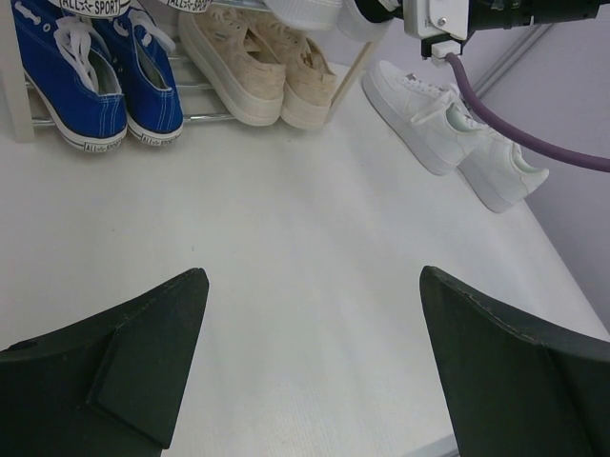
Looking at this photo, what's the depth of the point at (365, 209)? Tell me briefly.
Somewhere near 23.2 in.
For the log: distance between the point at (237, 322) and the point at (351, 26)? Tell me briefly.
Looks like 14.5 in.
quick check: the point at (213, 106) or the point at (406, 67) closer to cam? Tell me briefly.
Going with the point at (213, 106).
I want to know how far the point at (237, 322) is from the camera. Answer in a sentence.
It's 16.0 in away.
Depth check: is the point at (515, 264) in front of the point at (351, 26) from the camera's point of view?
Nope
